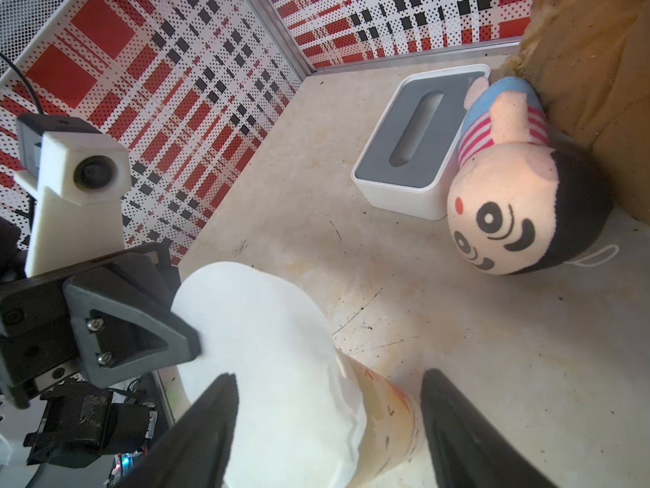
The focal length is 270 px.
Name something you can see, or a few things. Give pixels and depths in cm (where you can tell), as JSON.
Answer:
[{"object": "cup", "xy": [388, 417], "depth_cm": 17.8}, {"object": "paper", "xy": [263, 338]}]

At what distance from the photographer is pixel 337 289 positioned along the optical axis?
0.379 m

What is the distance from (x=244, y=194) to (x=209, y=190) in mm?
142

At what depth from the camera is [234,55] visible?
0.662m

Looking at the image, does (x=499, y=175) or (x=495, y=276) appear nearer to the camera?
(x=499, y=175)

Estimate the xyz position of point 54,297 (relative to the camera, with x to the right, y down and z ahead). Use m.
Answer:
(-0.149, 0.028, 0.151)

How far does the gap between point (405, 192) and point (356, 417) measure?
24.4cm

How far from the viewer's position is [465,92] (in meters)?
0.331

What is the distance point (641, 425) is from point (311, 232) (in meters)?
0.385

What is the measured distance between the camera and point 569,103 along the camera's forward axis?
0.749 ft

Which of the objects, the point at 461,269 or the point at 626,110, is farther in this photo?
the point at 461,269

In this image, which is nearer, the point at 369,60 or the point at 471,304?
the point at 471,304

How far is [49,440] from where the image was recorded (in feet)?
1.085

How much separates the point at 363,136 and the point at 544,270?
34.4 cm

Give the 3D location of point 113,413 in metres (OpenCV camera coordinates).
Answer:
(-0.311, 0.232, 0.404)

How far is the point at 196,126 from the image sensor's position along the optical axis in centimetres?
65.6

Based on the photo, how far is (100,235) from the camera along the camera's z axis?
0.583 ft

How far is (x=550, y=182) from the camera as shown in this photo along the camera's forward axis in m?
0.187
